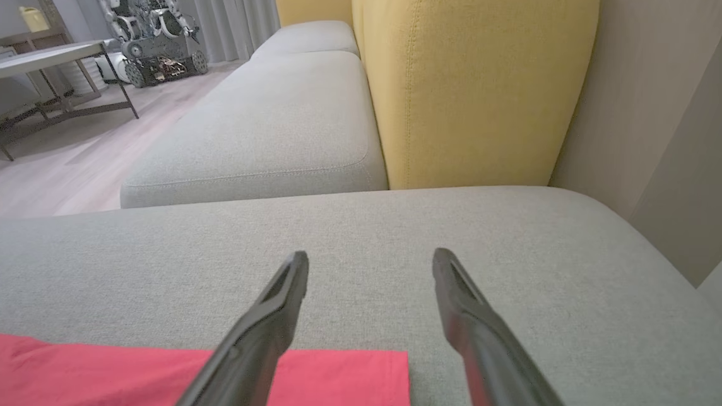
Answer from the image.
[request] How far is point (385,276) from me, looking through this camera?
[reply] Maybe 31.2 centimeters.
[request] Point (194,224) further away than point (322,19)? Answer yes or no.
[reply] no
[request] Determine the distance from point (399,203) to point (385,276).
[reply] Just about 14.5 centimeters.
[request] How far from the camera would you say point (498,31) is?
[reply] Its depth is about 44.7 centimeters.
[request] Point (399,203) is it farther from camera than point (585,302)? Answer yes or no.
[reply] yes
